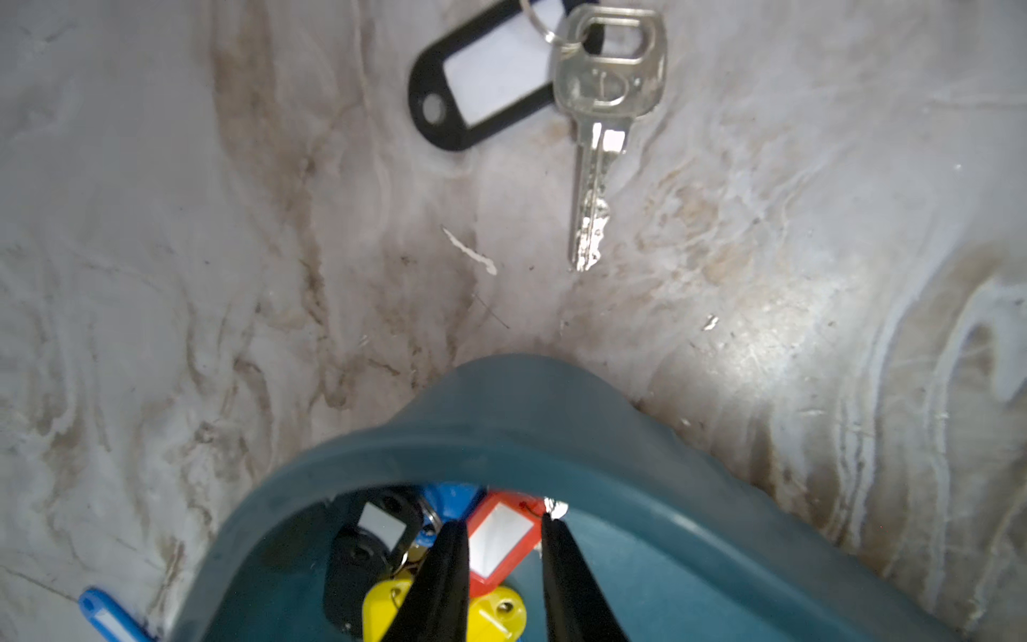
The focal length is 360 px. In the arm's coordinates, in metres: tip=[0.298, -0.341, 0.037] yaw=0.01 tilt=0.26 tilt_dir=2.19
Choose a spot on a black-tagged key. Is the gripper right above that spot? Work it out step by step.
Black-tagged key: at (601, 84)
Going straight down, the gripper lands at: (516, 493)
Offset right in the picture ≈ 0.020 m
Offset up in the picture ≈ 0.104 m
Picture right, in the arm's axes = (cos(yaw), sin(yaw)) = (cos(0.01), sin(0.01)) = (1.000, 0.010)
Picture up, in the arm's axes = (-sin(yaw), cos(yaw)) = (-0.010, 1.000)
Move = offset right * picture right + offset up * picture up = 0.020 * (1.000, 0.010) + 0.104 * (-0.010, 1.000) = (0.019, 0.104) m
Target = tip + move = (0.298, -0.341) + (0.019, 0.104) = (0.317, -0.237) m
Distance to move = sqrt(0.019^2 + 0.104^2) = 0.106 m
Lined up (within 0.02 m)? 0.106 >= 0.02, so no
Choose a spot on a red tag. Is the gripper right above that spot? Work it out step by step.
Red tag: at (499, 541)
Going straight down, the gripper lands at: (516, 493)
Offset right in the picture ≈ -0.005 m
Offset up in the picture ≈ -0.018 m
Picture right, in the arm's axes = (cos(yaw), sin(yaw)) = (cos(0.01), sin(0.01)) = (1.000, 0.010)
Picture up, in the arm's axes = (-sin(yaw), cos(yaw)) = (-0.010, 1.000)
Move = offset right * picture right + offset up * picture up = -0.005 * (1.000, 0.010) + (-0.018) * (-0.010, 1.000) = (-0.005, -0.018) m
Target = tip + move = (0.298, -0.341) + (-0.005, -0.018) = (0.293, -0.359) m
Distance to move = sqrt((-0.005)^2 + (-0.018)^2) = 0.019 m
Lined up (within 0.02 m)? 0.019 < 0.02, so yes
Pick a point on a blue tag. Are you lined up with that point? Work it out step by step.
Blue tag: at (106, 612)
Going straight down, the gripper lands at: (516, 493)
Offset right in the picture ≈ -0.205 m
Offset up in the picture ≈ -0.096 m
Picture right, in the arm's axes = (cos(yaw), sin(yaw)) = (cos(0.01), sin(0.01)) = (1.000, 0.010)
Picture up, in the arm's axes = (-sin(yaw), cos(yaw)) = (-0.010, 1.000)
Move = offset right * picture right + offset up * picture up = -0.205 * (1.000, 0.010) + (-0.096) * (-0.010, 1.000) = (-0.204, -0.098) m
Target = tip + move = (0.298, -0.341) + (-0.204, -0.098) = (0.094, -0.439) m
Distance to move = sqrt((-0.204)^2 + (-0.098)^2) = 0.226 m
Lined up (within 0.02 m)? 0.226 >= 0.02, so no
